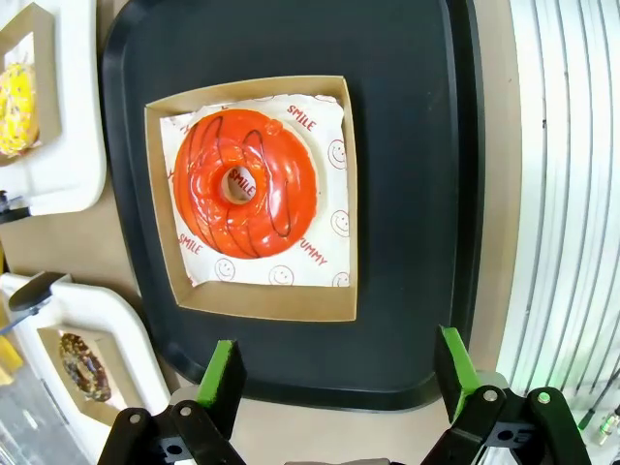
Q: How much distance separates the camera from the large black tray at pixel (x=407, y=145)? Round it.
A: 21 cm
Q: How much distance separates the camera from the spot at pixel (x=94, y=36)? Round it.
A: 21 cm
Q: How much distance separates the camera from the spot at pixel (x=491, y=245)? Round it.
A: 22 cm
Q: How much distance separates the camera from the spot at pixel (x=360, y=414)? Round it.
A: 29 cm
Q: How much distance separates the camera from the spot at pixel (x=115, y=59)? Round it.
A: 22 cm
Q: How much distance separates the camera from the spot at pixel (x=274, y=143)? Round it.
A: 19 cm
